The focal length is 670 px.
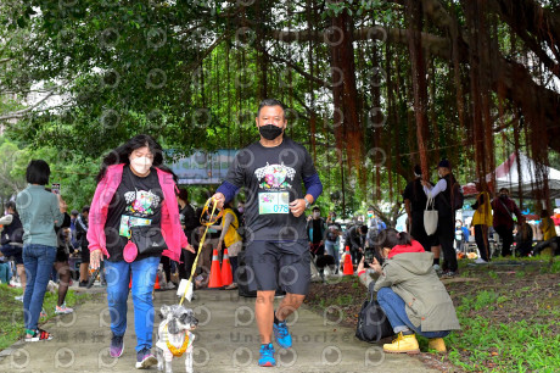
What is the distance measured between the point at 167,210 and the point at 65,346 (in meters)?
1.67

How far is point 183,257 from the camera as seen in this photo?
10702 mm

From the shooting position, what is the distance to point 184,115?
12.8 metres

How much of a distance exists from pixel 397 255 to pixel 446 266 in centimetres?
479

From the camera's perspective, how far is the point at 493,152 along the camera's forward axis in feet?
24.2

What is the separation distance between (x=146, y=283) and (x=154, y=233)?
14.0 inches

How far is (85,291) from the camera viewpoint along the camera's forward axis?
11741 mm

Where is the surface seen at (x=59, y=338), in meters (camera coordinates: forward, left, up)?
(6.04, 2.01, -1.38)

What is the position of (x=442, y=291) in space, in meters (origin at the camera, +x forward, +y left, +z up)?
(4.93, -1.18, -0.76)

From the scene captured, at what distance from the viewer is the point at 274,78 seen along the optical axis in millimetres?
11366

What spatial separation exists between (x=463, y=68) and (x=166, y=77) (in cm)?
451

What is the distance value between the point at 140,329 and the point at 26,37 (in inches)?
494

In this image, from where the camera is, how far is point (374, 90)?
9.73 meters

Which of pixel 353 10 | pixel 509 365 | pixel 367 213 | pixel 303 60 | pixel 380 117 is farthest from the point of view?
pixel 367 213

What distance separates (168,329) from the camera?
415cm

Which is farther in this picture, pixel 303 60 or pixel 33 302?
pixel 303 60

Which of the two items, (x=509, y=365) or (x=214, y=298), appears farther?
(x=214, y=298)

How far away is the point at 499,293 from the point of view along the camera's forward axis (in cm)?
715

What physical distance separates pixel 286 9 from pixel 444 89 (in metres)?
3.06

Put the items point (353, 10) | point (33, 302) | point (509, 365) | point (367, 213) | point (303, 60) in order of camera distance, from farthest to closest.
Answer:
point (367, 213)
point (303, 60)
point (353, 10)
point (33, 302)
point (509, 365)

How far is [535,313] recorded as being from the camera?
589 cm

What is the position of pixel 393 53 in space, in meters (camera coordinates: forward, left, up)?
(9.98, -1.69, 1.99)

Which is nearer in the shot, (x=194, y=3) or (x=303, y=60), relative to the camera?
(x=194, y=3)
